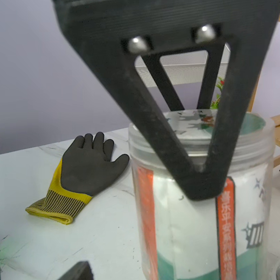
distance camera to point [8, 166] = 547 millimeters
point [69, 245] depth from viewpoint = 384 millimeters
distance camera to point [235, 210] = 106 millimeters
point [91, 157] distance from lens = 520 millimeters
